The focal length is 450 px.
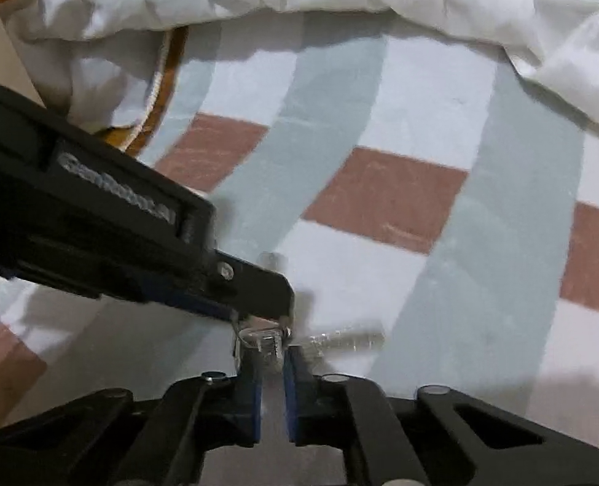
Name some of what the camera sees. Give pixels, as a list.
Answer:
- clear clip (264,340)

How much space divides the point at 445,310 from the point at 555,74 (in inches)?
6.08

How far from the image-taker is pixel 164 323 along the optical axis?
0.690 feet

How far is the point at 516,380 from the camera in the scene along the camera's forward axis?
0.159 m

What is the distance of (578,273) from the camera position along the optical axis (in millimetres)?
185

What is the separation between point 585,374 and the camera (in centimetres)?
15.2

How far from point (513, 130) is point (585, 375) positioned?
151 millimetres

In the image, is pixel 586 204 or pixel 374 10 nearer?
pixel 586 204

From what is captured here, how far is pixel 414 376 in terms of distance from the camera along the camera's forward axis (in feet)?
0.555

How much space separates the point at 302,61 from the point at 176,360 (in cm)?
21.8

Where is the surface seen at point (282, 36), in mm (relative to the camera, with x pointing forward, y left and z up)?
(305, 10, 148)

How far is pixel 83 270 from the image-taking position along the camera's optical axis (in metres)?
0.140

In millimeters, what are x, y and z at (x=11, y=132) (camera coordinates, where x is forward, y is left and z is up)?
(82, 61, 24)

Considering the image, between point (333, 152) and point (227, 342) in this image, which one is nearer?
point (227, 342)

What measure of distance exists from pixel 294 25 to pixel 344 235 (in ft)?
0.548

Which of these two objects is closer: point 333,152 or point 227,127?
point 333,152

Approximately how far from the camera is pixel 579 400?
0.146 metres

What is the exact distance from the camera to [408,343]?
0.180 m
